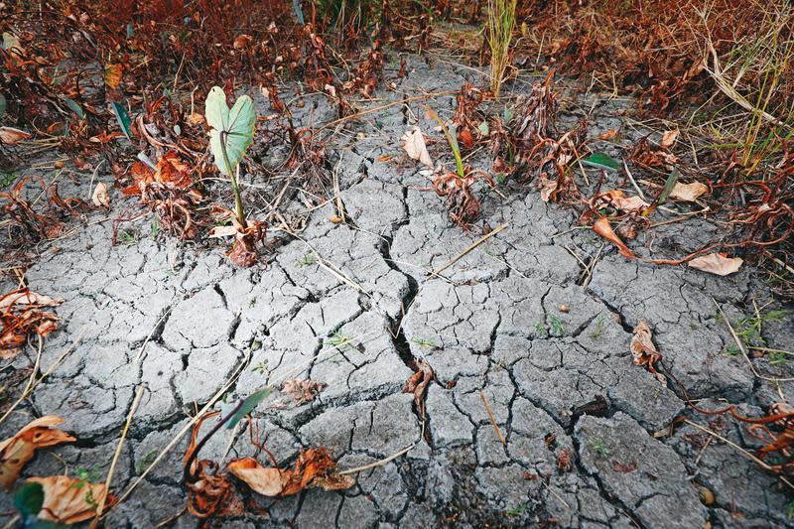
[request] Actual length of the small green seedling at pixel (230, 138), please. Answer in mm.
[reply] 189 millimetres
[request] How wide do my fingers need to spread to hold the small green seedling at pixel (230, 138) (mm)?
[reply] 59 millimetres
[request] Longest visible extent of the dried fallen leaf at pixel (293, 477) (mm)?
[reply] 123 millimetres
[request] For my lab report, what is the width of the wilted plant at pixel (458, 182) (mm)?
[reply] 91 millimetres
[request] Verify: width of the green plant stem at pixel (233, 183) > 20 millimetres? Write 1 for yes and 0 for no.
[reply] 0
